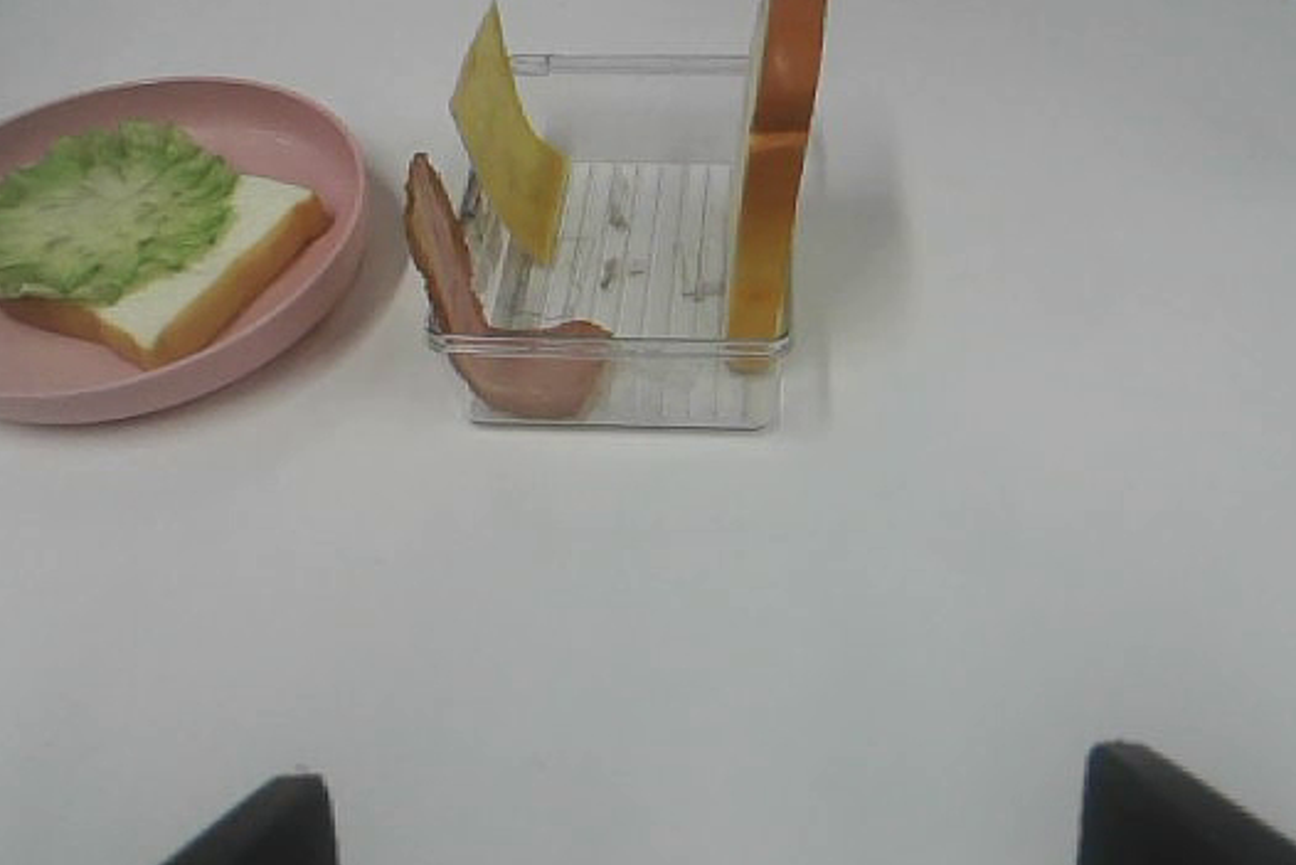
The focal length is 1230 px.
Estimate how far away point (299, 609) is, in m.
0.421
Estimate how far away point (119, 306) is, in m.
0.481
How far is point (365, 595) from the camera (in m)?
0.424
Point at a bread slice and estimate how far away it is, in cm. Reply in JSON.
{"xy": [173, 316], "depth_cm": 48.0}
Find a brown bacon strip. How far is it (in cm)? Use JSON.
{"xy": [528, 385], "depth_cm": 46.0}
